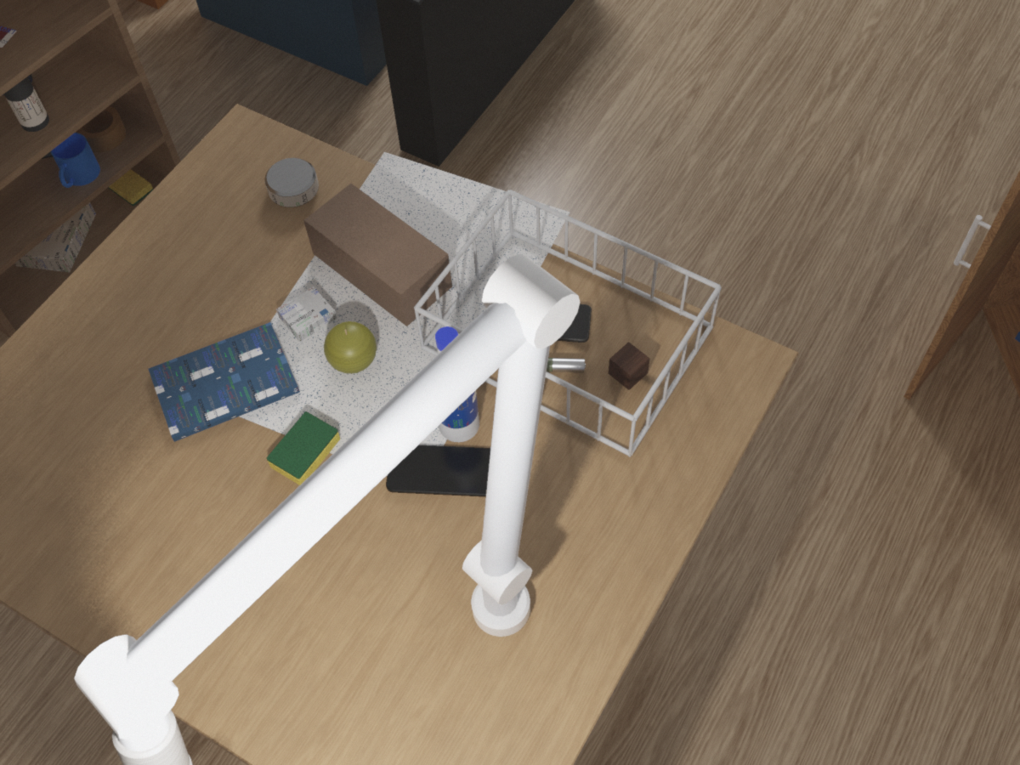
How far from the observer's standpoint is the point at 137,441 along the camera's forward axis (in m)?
1.668

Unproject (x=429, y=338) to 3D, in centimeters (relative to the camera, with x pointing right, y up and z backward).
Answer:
(-12.3, 6.7, -173.7)

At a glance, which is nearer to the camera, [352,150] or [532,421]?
[532,421]

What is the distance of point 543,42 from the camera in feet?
10.228

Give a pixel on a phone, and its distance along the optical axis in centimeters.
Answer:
[442, 471], 161.7 centimeters

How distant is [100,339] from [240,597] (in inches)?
37.01

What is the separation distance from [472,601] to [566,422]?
31.1cm

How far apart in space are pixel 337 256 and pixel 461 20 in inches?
43.53

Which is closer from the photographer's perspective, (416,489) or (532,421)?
(532,421)

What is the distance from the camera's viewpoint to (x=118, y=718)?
3.045 feet

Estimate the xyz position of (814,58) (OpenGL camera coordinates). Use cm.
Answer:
(81.7, 87.0, -305.2)

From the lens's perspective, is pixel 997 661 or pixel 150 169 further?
pixel 150 169

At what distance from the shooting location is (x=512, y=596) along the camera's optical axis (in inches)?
55.10

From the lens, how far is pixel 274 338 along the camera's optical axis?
1743 mm

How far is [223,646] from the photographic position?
1501 mm

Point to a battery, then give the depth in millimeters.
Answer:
(565, 365), 1691 millimeters

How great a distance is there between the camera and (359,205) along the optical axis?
177.9cm

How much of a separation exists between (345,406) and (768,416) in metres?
1.134

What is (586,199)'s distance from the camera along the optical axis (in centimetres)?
282.0
